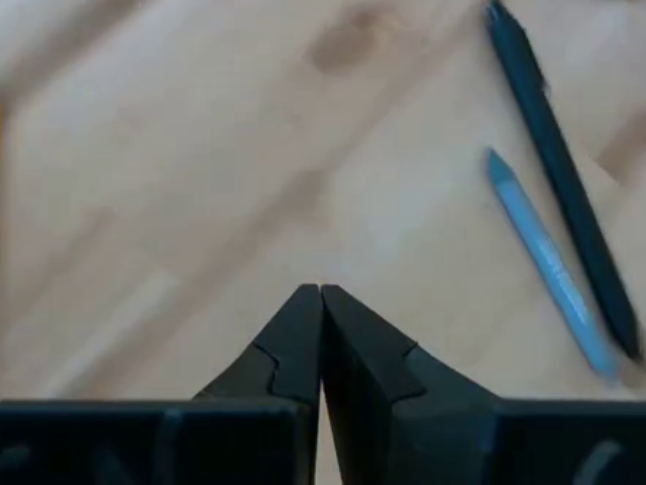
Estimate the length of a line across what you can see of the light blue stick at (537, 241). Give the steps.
Physical size ≈ 9.5 cm
Endpoints: (488, 151), (612, 379)
Apparent size = sqrt((612 - 488)^2 + (379 - 151)^2) = 260 px
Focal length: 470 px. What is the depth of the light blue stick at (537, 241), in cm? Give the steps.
Distance from the camera = focal length * physical size / apparent size = 470 * 9.5 / 260 = 17.2 cm
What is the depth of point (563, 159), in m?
0.180
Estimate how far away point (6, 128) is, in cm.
17.4
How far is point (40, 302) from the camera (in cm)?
16.5
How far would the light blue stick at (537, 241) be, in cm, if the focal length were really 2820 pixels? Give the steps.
Distance from the camera = focal length * physical size / apparent size = 2820 * 9.5 / 260 = 103.0 cm
